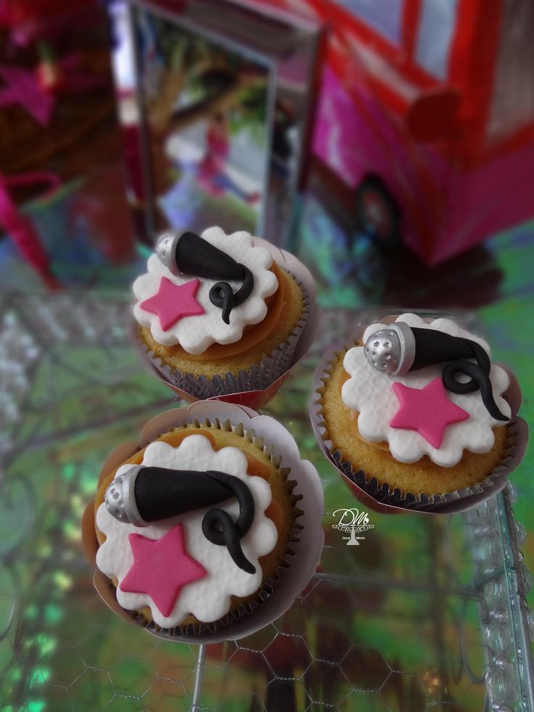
<question>Before I do anything, I need to know how wide the white fondant scalloped topper near column 194, row 541 is. Report lengths in inches.</question>
<answer>roughly 2.2 inches</answer>
<question>What's the grasp width for the silver foil cupcake liner near column 397, row 493 in inches?</question>
<answer>Around 2.7 inches, I'd say.</answer>
<question>From where this photo was taken, how far away is the white fondant scalloped topper near column 194, row 541 in inches?</question>
<answer>It's 11.2 inches away.</answer>
<question>the pleated cupcake wrapper near column 268, row 581 broader than 6 inches
True or false?</question>
<answer>False.</answer>
<question>The black fondant microphone near column 183, row 498: how long in inches?</question>
<answer>Maybe 1.7 inches.</answer>
<question>Quick check: width of the curled black cord near column 226, row 524 in inches?</question>
<answer>It's about 0.6 inches across.</answer>
<question>the cupcake near column 196, row 526 how wide
Report lengths in inches.</question>
<answer>That'd be about 2.6 inches.</answer>
